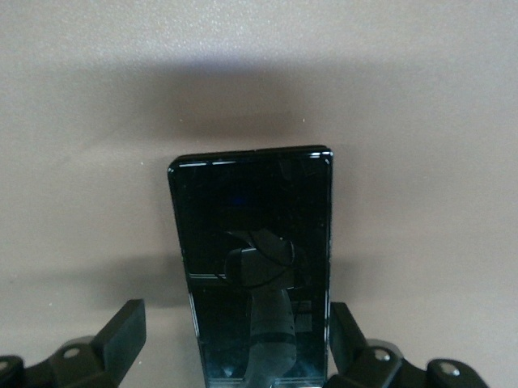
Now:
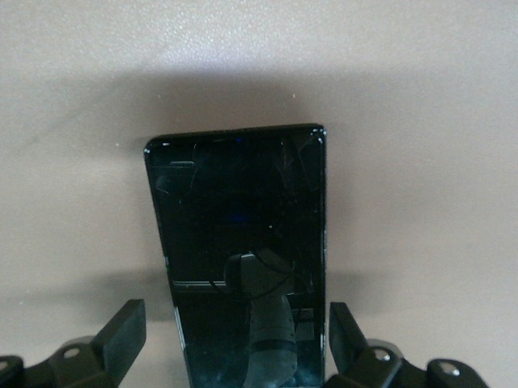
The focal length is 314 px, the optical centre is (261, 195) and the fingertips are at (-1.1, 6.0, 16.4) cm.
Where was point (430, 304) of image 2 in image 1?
[428, 292]
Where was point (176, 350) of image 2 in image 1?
[189, 329]
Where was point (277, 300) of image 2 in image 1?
[277, 294]
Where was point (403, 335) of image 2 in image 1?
[401, 321]
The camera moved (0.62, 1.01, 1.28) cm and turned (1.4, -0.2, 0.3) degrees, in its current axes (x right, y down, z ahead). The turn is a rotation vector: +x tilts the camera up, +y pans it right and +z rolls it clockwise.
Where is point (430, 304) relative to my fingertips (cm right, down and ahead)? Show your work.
Match in image 1: (428, 292)
Lens distortion: small
Without the rotation = (428, 292) rotated by (-1.4, 0.2, -0.3) degrees = (431, 300)
Shift in y = 300 - 304 = -4 px, too small to triangulate
Depth: about 16.5 cm
Right of the camera = (x - centre x) * depth / focal length = (430 - 261) * 16.5 / 314 = 8.9 cm
Down from the camera = (y - centre y) * depth / focal length = (304 - 195) * 16.5 / 314 = 5.7 cm
Offset = (right, down, depth) - fingertips = (8.9, 5.7, 16.5) - (-1.1, 6.0, 16.4) = (10.0, -0.3, 0.1) cm
Between the fingers? no
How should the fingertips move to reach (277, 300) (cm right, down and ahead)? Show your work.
Match in image 1: (277, 294)
Lens distortion: small
Without the rotation = (277, 294) rotated by (-1.4, 0.2, -0.3) degrees = (279, 302)
Shift in x = 279 - 277 = 2 px, too small to triangulate
Depth: about 14.5 cm
Right of the camera = (x - centre x) * depth / focal length = (277 - 261) * 14.5 / 314 = 0.7 cm
Down from the camera = (y - centre y) * depth / focal length = (300 - 195) * 14.5 / 314 = 4.8 cm
Offset = (right, down, depth) - fingertips = (0.7, 4.8, 14.5) - (-1.1, 6.0, 16.4) = (1.8, -1.2, -1.9) cm
Between the fingers? maybe
